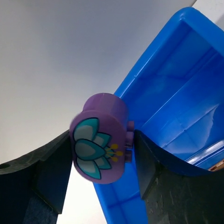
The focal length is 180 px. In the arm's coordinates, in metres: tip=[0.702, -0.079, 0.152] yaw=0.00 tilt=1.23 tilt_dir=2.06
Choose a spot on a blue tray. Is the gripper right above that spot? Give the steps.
Blue tray: at (181, 93)
Spot straight below the gripper: (183, 133)
Gap right in the image ≈ 0.001 m
Gap up in the image ≈ 0.047 m
Image right, in the arm's axes = (cos(yaw), sin(yaw)) = (cos(0.00), sin(0.00)) = (1.000, 0.000)
Image up, in the arm's axes = (-sin(yaw), cos(yaw)) = (0.000, 1.000)
Move = gap right * image right + gap up * image up = 0.001 * (1.000, 0.000) + 0.047 * (0.000, 1.000) = (0.001, 0.047) m
Goal = tip + move = (0.702, -0.079) + (0.001, 0.047) = (0.703, -0.032) m
Distance to move = sqrt(0.001^2 + 0.047^2) = 0.047 m
Lined up (within 0.02 m)? 0.047 >= 0.02, so no
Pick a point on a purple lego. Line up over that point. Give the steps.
Purple lego: at (101, 145)
Spot straight below the gripper: (183, 133)
Gap right in the image ≈ 0.021 m (as if seen from straight overhead; perspective puts the point's pixel left of the landing spot)
Gap up in the image ≈ -0.007 m
Image right, in the arm's axes = (cos(yaw), sin(yaw)) = (cos(0.00), sin(0.00)) = (1.000, 0.000)
Image up, in the arm's axes = (-sin(yaw), cos(yaw)) = (0.000, 1.000)
Move = gap right * image right + gap up * image up = 0.021 * (1.000, 0.000) + (-0.007) * (0.000, 1.000) = (0.021, -0.007) m
Goal = tip + move = (0.702, -0.079) + (0.021, -0.007) = (0.723, -0.086) m
Distance to move = sqrt(0.021^2 + (-0.007)^2) = 0.022 m
Lined up to begin with (within 0.02 m)? 0.022 >= 0.02, so no
